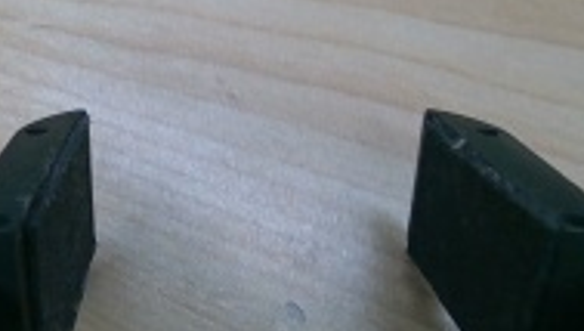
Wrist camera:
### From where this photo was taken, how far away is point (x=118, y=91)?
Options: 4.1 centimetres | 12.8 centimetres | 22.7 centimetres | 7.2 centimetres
12.8 centimetres

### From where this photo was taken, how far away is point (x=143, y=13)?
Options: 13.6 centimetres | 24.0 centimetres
13.6 centimetres

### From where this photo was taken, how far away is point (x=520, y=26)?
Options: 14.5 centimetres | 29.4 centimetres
14.5 centimetres

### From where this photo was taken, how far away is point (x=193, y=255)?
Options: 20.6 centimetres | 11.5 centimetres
11.5 centimetres

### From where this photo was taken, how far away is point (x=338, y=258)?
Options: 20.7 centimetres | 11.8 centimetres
11.8 centimetres

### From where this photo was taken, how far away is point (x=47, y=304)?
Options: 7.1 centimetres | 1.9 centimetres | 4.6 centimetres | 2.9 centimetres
7.1 centimetres

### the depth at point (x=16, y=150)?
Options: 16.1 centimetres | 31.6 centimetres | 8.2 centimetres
8.2 centimetres

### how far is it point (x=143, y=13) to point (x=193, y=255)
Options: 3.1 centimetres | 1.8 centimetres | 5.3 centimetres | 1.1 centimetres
5.3 centimetres

